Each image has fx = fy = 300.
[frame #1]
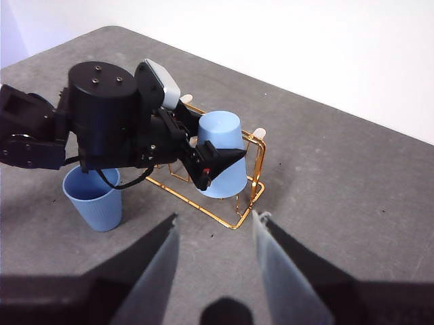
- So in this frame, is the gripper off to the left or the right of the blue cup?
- Right
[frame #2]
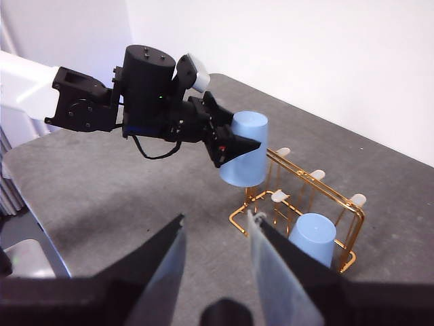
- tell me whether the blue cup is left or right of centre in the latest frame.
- Right
